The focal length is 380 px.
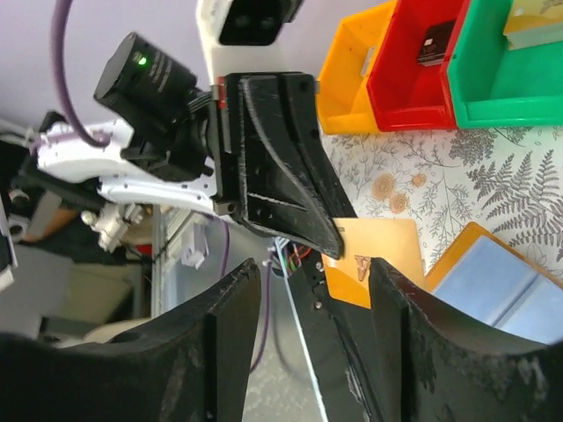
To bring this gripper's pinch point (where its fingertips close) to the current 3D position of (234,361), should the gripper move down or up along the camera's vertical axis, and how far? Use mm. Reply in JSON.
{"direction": "down", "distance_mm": 20}

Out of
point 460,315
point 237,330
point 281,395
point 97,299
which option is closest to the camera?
point 460,315

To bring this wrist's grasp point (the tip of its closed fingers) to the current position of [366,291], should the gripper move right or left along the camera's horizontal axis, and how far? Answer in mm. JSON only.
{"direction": "right", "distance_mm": 35}

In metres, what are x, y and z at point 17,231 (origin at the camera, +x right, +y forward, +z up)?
(-0.547, 0.838, -0.043)

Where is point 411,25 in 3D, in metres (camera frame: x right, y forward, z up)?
(0.179, 0.511, 0.256)

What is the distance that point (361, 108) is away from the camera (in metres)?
0.589

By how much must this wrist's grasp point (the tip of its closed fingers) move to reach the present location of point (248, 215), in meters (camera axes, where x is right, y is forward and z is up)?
(-0.035, 0.118, 0.017)

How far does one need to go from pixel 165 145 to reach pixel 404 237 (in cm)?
23.8

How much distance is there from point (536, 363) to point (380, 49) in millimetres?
520

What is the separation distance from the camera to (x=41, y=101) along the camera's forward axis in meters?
0.700

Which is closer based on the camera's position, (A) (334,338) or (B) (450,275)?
(B) (450,275)

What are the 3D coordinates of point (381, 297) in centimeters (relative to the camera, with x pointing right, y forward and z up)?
(3.1, 11.5, -2.7)

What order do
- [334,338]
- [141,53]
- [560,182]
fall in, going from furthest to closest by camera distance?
1. [334,338]
2. [560,182]
3. [141,53]

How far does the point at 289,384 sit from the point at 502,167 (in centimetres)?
38.6

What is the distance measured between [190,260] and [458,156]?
2.051ft

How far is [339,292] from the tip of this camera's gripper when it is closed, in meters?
0.095

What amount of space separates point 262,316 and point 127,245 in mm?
1247

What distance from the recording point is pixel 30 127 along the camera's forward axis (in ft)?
2.381

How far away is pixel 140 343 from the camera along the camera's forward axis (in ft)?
0.223

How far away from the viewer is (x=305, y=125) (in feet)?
0.812

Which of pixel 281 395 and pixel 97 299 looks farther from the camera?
pixel 97 299

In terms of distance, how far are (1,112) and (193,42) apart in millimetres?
354

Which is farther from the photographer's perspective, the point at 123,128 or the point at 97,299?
the point at 97,299

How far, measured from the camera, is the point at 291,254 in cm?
61.6

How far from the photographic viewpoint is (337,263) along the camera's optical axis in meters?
0.231

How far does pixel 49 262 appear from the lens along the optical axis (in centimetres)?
233.8

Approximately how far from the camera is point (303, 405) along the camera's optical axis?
1.595 feet
